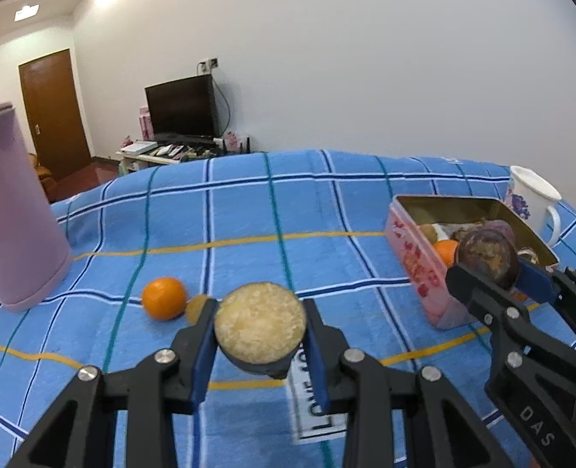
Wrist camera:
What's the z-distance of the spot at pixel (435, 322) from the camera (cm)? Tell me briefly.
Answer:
From where the picture was taken, the spot at pixel (435, 322) is about 19.4 cm away.
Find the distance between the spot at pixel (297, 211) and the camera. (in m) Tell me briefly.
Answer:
The spot at pixel (297, 211) appears at a camera distance of 0.308 m.
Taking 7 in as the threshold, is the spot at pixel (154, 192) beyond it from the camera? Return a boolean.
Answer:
True
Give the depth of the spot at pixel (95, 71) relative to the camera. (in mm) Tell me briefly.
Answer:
The spot at pixel (95, 71) is at a depth of 2236 mm.
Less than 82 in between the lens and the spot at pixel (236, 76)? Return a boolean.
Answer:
True
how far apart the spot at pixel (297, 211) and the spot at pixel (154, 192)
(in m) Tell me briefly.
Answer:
From the spot at pixel (297, 211) to the spot at pixel (154, 192) it is 0.183 m.
